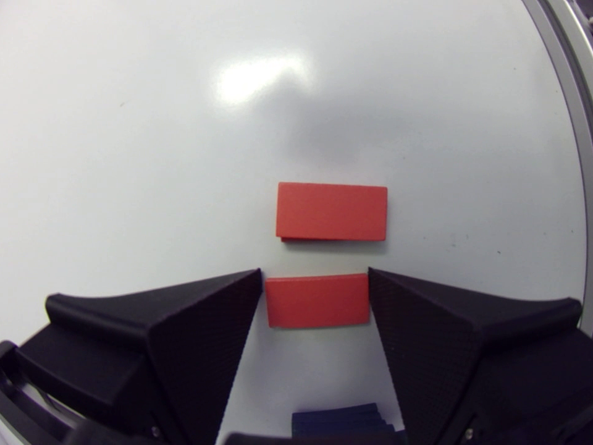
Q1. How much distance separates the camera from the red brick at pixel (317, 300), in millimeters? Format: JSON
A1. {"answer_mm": 116}

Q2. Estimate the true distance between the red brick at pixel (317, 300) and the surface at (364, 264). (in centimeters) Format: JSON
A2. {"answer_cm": 2.5}

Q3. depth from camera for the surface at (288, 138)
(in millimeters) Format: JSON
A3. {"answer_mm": 115}

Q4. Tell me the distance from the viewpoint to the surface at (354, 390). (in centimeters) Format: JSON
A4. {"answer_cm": 11.5}

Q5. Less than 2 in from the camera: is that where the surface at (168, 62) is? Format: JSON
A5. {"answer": false}

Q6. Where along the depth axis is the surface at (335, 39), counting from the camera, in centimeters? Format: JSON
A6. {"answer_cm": 11.3}

